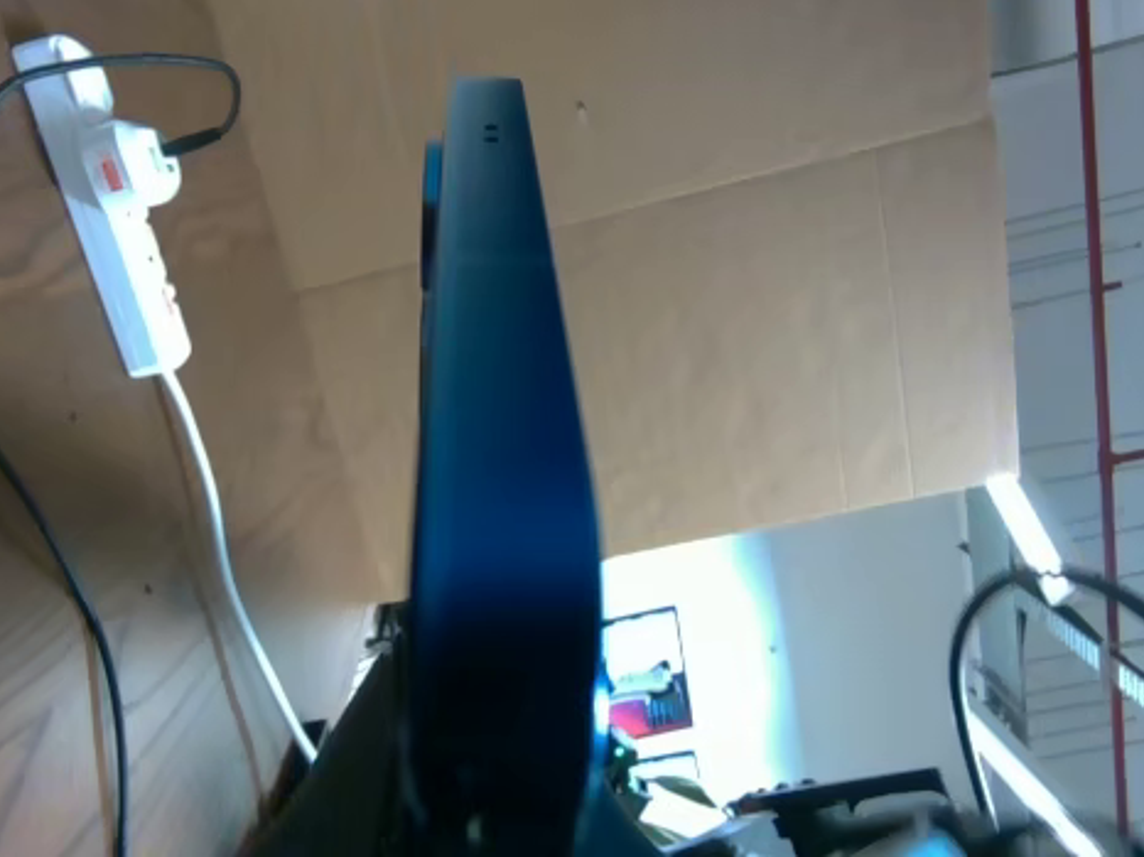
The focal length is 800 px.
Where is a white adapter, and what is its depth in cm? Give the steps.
Position in the image: (116, 173)
Edge pixels: (79, 71), (186, 356)
Apparent span = √((186 − 79)² + (356 − 71)²) = 304 px
True span ≈ 18.5 cm
Distance from the camera = focal length × true span / apparent span = 800 × 18.5 / 304 = 48.7 cm
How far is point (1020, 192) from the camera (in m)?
2.86
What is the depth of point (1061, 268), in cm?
291.3
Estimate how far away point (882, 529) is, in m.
3.31
